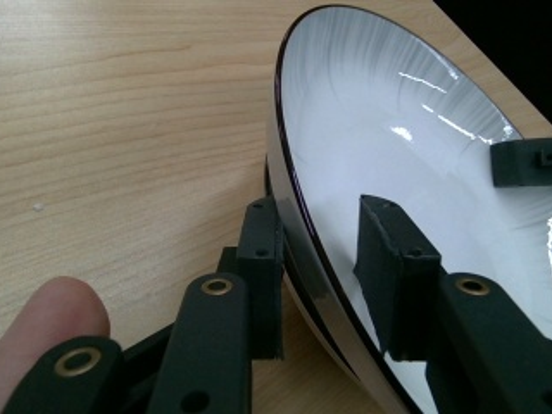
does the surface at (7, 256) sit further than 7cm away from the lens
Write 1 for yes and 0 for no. 1
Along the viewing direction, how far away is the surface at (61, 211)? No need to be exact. Around 14cm
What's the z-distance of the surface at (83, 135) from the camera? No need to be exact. Around 16cm
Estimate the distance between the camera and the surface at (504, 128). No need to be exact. Around 20cm
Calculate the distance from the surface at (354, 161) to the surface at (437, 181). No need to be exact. Around 5cm
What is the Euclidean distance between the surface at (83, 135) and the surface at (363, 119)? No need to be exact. Around 12cm
